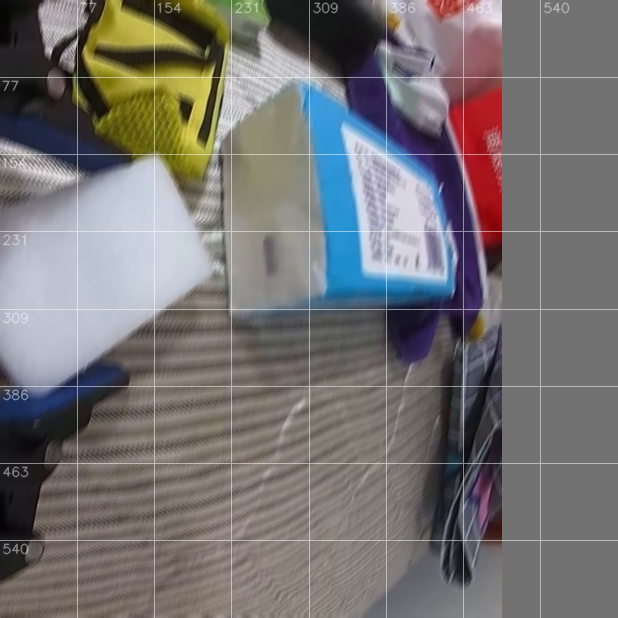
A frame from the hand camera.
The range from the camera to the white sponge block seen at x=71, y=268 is 8.8 cm.
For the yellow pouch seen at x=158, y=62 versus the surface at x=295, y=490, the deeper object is the surface at x=295, y=490.
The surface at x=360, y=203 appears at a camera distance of 13.0 cm.
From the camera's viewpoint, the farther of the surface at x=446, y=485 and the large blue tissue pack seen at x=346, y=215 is the surface at x=446, y=485.
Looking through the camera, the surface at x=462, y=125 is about 42.6 cm away.
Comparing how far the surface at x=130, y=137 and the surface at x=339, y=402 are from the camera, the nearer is the surface at x=130, y=137.
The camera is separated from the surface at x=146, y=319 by 10.8 cm.
